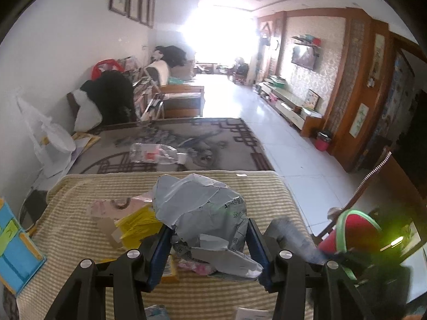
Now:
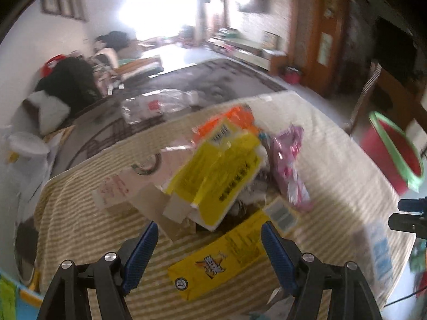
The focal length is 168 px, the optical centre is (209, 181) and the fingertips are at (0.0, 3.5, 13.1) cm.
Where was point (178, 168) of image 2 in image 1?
[128, 214]
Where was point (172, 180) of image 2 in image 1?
[121, 220]
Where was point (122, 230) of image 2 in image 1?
[95, 235]
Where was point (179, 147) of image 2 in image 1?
[144, 198]
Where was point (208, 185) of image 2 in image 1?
[131, 231]
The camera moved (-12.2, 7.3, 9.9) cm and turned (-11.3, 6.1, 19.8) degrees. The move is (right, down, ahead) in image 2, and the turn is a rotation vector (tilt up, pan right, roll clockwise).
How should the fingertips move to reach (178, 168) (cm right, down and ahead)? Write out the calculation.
Same point in image 1: (128, 214)
Lens distortion: too large to triangulate
Depth ≈ 22.0 cm
Right of the camera = (x - centre x) · depth / focal length = (178 - 209) · 22.0 / 168 = -4.1 cm
Down from the camera = (y - centre y) · depth / focal length = (168 - 181) · 22.0 / 168 = -1.7 cm
From the fingertips = (right, down, depth) - fingertips = (-4.1, -1.7, 22.0) - (0.0, 3.5, 13.1) = (-4.1, -5.2, 8.9) cm
Between the fingers? no
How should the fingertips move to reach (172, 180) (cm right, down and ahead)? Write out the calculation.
Same point in image 1: (121, 220)
Lens distortion: too large to triangulate
Depth ≈ 15.8 cm
Right of the camera ≈ -3.6 cm
Down from the camera ≈ 0.0 cm
From the fingertips = (right, down, depth) - fingertips = (-3.6, 0.0, 15.8) - (0.0, 3.5, 13.1) = (-3.6, -3.5, 2.7) cm
Between the fingers? no
